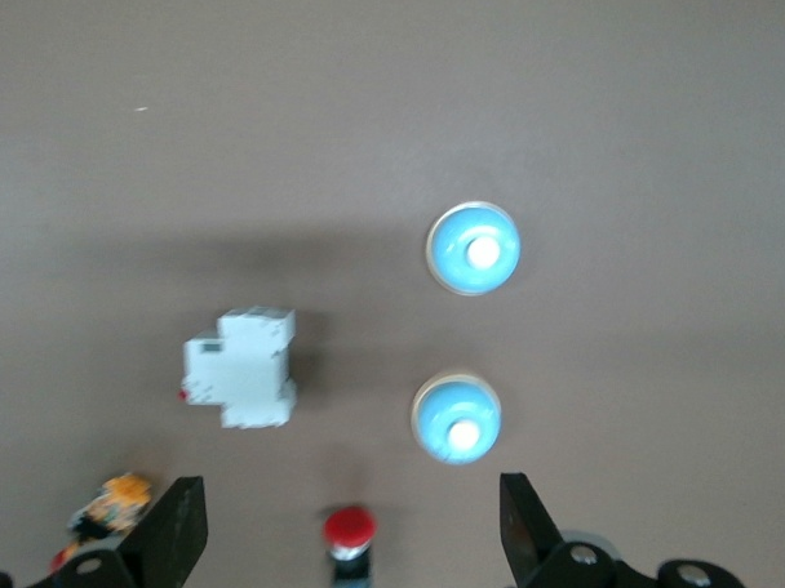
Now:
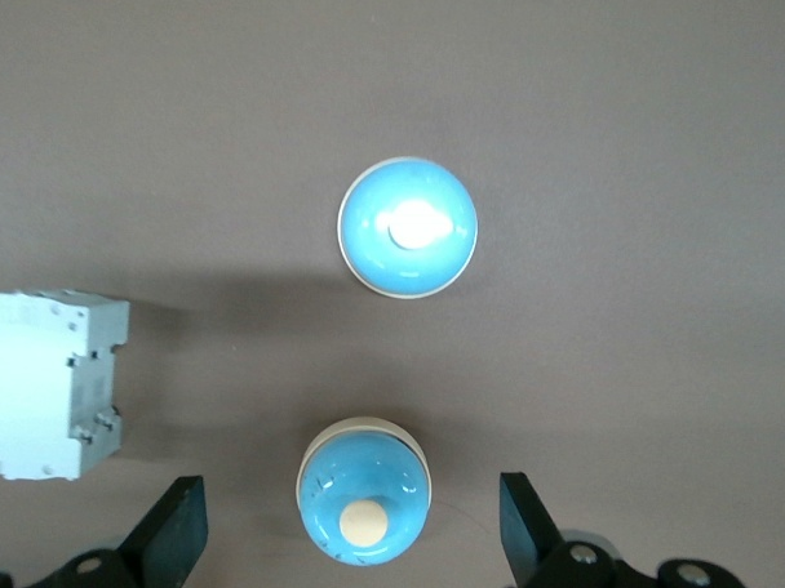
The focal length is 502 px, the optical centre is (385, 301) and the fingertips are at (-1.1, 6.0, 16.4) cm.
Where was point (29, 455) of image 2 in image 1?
[256, 412]
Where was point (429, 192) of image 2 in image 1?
[489, 230]
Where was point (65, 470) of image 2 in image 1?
[277, 419]
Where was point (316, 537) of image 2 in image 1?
[432, 447]
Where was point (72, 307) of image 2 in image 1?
[274, 321]
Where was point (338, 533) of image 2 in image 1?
[447, 443]
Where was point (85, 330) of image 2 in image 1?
[281, 335]
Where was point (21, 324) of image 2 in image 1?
[244, 334]
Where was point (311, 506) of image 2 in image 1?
[427, 430]
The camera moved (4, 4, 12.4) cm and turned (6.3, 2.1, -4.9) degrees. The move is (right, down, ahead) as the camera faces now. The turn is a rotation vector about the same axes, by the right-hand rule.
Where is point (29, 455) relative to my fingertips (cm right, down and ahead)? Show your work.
Match in image 1: (256, 412)
Lens distortion: small
Without the rotation = (256, 412) rotated by (-6.3, -2.1, 4.9) degrees = (220, 460)
Disparity in x = 220 - 29 = 191 px
Pixels from centre = 220 - 385 = -165 px
Depth = (focal length * move right - pixels from centre * move ahead) / disparity = (502 * 4 - (-165) * 12.4) / 191 = (2008 - (-2046)) / 191 = 4054 / 191 = 21.2 cm
Right of the camera ~ -15.2 cm
Down from the camera ~ 6.7 cm
From the fingertips = (right, down, depth) - fingertips = (-15.2, 6.7, 21.2) - (-1.1, 6.0, 16.4) = (-14.1, 0.7, 4.8) cm
Between the fingers? no
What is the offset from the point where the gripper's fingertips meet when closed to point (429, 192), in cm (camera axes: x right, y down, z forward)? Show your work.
Match in image 1: (489, 230)
Lens distortion: small
Without the rotation = (489, 230) rotated by (-6.3, -2.1, 4.9) degrees = (472, 294)
Disparity in y = 294 - 192 = 102 px
Pixels from centre = 294 - 301 = -7 px
Depth = (focal length * move down - pixels from centre * move ahead) / disparity = (502 * 4 - (-7) * 12.4) / 102 = (2008 - (-86.8)) / 102 = 2094.8 / 102 = 20.5 cm
Right of the camera = (x - centre x) * depth / focal length = (429 - 385) * 20.5 / 502 = 1.8 cm
Down from the camera = (y - centre y) * depth / focal length = (192 - 301) * 20.5 / 502 = -4.5 cm
From the fingertips = (right, down, depth) - fingertips = (1.8, -4.5, 20.5) - (-1.1, 6.0, 16.4) = (2.9, -10.5, 4.1) cm
Between the fingers? no
